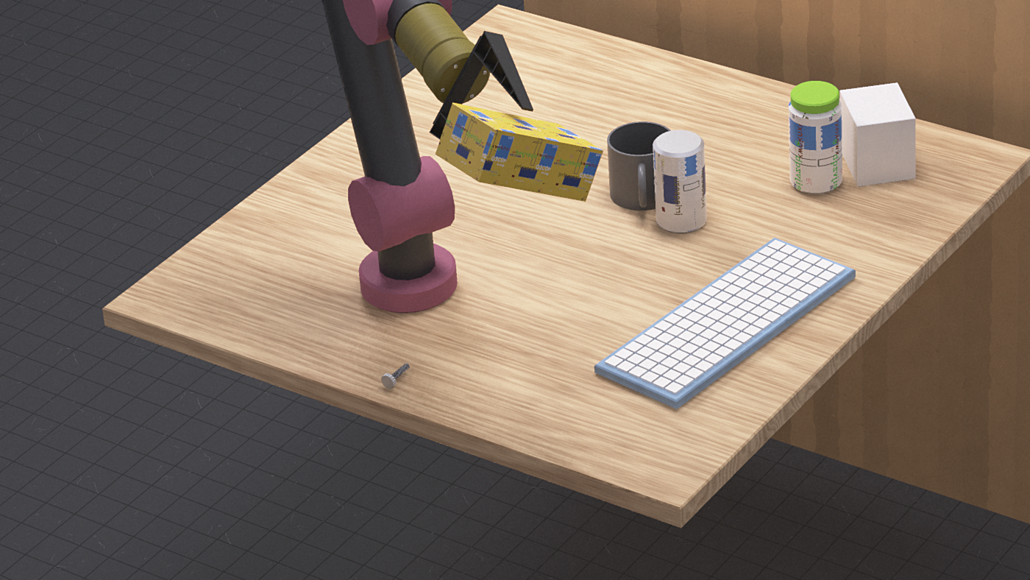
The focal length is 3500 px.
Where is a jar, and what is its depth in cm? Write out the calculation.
Location: (815, 138)
Edge pixels: (815, 81), (815, 193)
Size in the image = 193 - 81 = 112 px
Actual size ≈ 14.9 cm
Depth = focal length × actual size / size in the image = 3500 × 14.9 / 112 = 465.6 cm
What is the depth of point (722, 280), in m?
4.418
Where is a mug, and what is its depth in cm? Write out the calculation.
Location: (633, 164)
Edge pixels: (624, 207), (641, 121)
Size in the image = √((641 - 624)² + (207 - 121)²) = 88 px
Actual size ≈ 12.0 cm
Depth = focal length × actual size / size in the image = 3500 × 12.0 / 88 = 477.3 cm
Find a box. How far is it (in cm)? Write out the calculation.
Location: (878, 135)
Edge pixels: (872, 86), (885, 183)
Size in the image = √((885 - 872)² + (183 - 86)²) = 98 px
Actual size ≈ 13.0 cm
Depth = focal length × actual size / size in the image = 3500 × 13.0 / 98 = 464.3 cm
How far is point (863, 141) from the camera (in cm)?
457.4
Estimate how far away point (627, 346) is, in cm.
430.5
